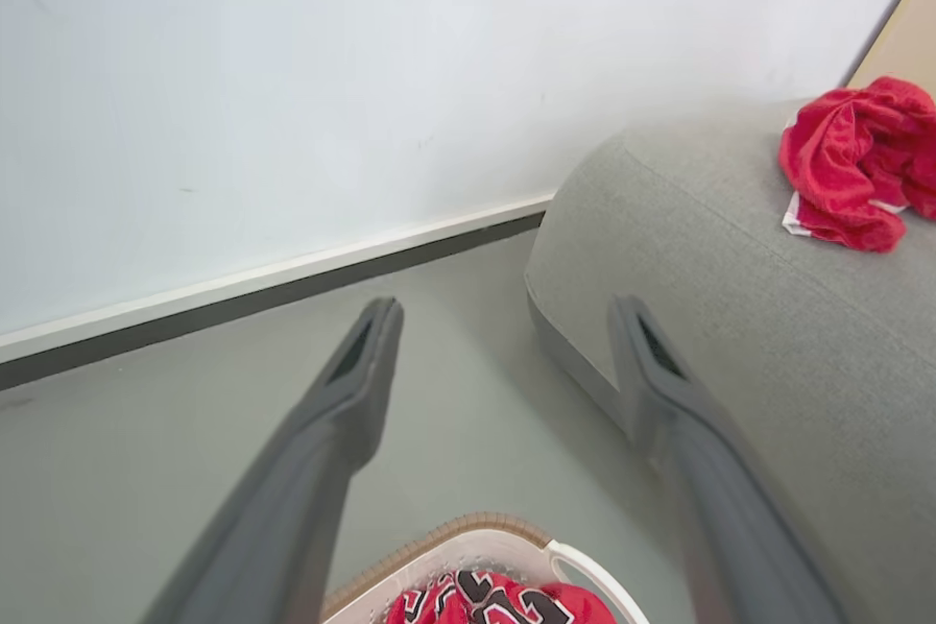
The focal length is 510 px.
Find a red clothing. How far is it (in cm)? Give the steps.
Location: (472, 596)
Endpoints: (400, 597), (597, 597)
Size in the image = 597 - 400 = 197 px
Real size: about 14.5 cm
Distance = focal length * real size / size in the image = 510 * 14.5 / 197 = 37.5 cm
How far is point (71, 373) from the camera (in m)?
0.541
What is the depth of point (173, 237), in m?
0.531
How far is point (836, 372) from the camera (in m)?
0.392
